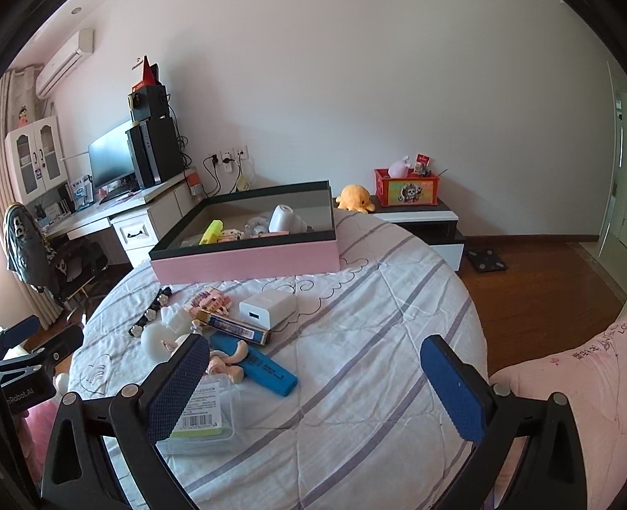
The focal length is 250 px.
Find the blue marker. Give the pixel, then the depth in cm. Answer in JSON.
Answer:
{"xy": [269, 372], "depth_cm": 19.6}

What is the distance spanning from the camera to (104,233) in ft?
5.58

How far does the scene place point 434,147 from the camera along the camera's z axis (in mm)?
1295

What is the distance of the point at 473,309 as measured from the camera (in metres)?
0.24

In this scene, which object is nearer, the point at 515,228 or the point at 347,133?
the point at 347,133

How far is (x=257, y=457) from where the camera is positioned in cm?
13.6

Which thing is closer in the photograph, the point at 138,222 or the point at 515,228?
the point at 138,222

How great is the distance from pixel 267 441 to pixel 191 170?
5.135 feet

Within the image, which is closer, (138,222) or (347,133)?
(138,222)

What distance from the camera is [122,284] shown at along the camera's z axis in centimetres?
36.2

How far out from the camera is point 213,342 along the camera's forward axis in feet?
0.75

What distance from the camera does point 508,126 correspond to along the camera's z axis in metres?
1.14

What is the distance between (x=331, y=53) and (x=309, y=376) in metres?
1.49

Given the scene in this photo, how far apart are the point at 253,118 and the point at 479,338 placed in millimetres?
1463

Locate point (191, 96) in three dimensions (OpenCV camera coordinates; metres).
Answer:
(-0.733, -0.965, 1.179)

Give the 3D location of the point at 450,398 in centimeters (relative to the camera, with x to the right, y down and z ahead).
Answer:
(5.1, 5.3, 7.3)

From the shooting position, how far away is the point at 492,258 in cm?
141.0

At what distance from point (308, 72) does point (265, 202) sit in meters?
1.08
